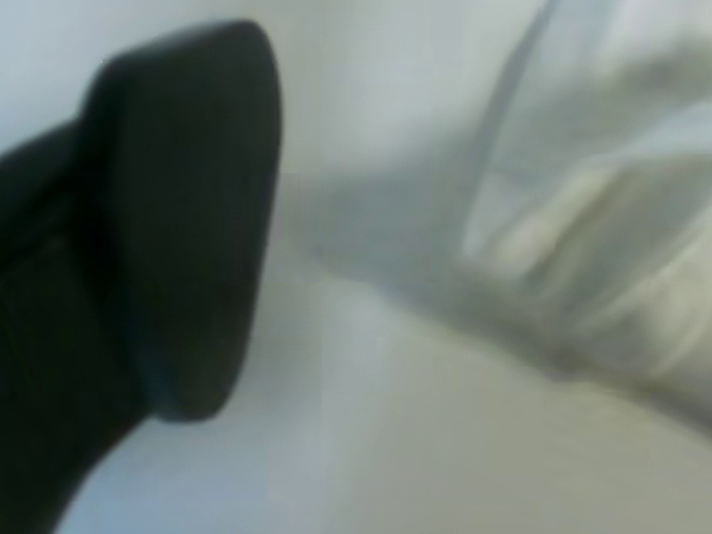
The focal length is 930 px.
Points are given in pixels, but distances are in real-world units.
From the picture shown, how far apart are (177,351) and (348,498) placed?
0.252 ft

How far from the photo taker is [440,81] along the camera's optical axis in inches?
7.56

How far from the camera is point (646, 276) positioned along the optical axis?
0.177 meters

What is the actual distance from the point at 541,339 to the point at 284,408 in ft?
0.154

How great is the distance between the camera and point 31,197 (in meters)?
0.085

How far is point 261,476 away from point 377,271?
40 mm

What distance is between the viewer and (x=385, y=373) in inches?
6.76

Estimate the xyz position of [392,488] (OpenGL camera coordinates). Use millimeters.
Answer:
(7, -37, -165)

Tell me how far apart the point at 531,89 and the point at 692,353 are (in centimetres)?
6.4

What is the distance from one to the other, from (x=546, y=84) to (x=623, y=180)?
0.027m

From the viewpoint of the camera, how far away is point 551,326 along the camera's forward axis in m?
0.174

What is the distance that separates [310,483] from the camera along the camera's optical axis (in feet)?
0.542

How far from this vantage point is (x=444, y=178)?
0.606 feet

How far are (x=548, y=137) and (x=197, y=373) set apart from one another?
11.1cm

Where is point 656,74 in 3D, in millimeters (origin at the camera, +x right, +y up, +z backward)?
(65, 41, -192)

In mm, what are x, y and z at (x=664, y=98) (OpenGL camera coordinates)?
(66, 36, -190)

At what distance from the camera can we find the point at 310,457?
0.548 feet

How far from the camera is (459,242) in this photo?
0.180 m
